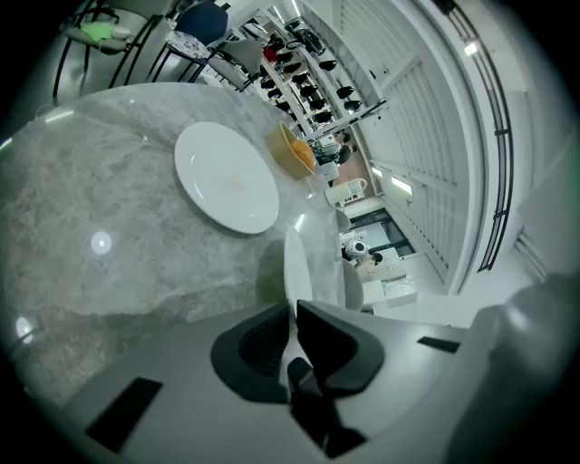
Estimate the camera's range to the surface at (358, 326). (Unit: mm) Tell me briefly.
It's about 60 millimeters away.
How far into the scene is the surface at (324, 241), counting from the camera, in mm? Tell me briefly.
The camera is 416 millimeters from the surface at (324, 241).
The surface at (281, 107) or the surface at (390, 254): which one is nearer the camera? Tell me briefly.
The surface at (281, 107) is the nearer one.
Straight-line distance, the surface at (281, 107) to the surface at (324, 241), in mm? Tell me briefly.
Just about 2108 millimeters.
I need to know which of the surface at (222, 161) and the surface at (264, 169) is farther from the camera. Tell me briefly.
I think the surface at (264, 169).
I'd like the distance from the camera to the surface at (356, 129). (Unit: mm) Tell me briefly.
It's roughly 4218 millimeters from the lens.
